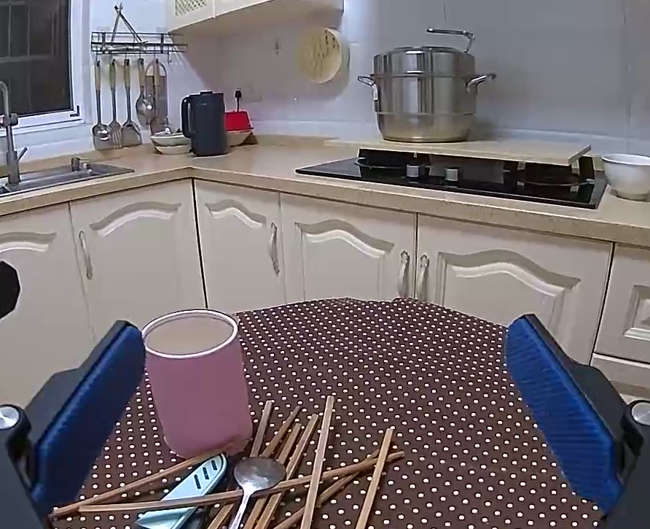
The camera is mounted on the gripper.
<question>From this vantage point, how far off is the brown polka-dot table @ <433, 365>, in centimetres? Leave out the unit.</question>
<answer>46.3</answer>
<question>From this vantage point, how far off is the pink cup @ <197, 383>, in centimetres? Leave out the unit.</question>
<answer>31.5</answer>
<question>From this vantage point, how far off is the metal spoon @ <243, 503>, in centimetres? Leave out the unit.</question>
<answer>27.8</answer>
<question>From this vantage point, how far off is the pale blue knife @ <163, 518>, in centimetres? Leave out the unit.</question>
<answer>26.7</answer>
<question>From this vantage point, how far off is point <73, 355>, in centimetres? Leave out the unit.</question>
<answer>115.3</answer>
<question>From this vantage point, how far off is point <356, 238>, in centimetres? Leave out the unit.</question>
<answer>100.5</answer>
